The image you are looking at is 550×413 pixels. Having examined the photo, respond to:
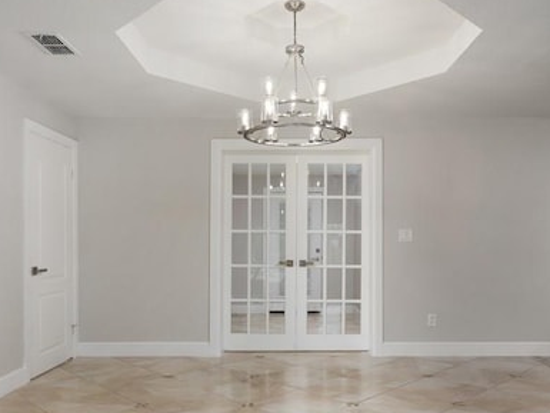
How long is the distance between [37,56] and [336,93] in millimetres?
2434

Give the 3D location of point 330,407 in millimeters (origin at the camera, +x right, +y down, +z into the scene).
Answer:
(402, 1450, 3484)

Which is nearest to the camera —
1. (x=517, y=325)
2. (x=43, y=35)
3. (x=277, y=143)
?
(x=43, y=35)

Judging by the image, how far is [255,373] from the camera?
4.42 meters

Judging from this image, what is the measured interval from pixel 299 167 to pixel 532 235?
8.25ft

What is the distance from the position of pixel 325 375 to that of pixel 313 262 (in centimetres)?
131

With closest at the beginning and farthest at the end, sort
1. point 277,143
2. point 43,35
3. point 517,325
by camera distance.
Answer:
point 43,35
point 277,143
point 517,325

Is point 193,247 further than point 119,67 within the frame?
Yes

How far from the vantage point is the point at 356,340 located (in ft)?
17.1

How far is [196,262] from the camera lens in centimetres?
513

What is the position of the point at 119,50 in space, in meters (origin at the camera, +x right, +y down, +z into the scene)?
(-1.05, -1.04, 3.48)

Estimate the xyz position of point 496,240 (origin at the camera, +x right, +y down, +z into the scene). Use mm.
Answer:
(2293, 358, 5063)

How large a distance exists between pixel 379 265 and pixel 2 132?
3.56 metres

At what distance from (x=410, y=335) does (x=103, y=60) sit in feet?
12.5

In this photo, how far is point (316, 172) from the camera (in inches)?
212

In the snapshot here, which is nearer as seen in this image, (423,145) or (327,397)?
(327,397)

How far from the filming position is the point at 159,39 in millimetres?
3828

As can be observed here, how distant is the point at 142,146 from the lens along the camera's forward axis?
5219 millimetres

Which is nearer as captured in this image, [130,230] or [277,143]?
[277,143]

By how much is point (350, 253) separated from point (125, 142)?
8.59 ft

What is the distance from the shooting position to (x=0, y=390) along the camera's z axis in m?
3.81

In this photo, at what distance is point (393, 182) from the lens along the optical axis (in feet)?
16.9

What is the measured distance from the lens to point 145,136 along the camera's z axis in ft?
17.1
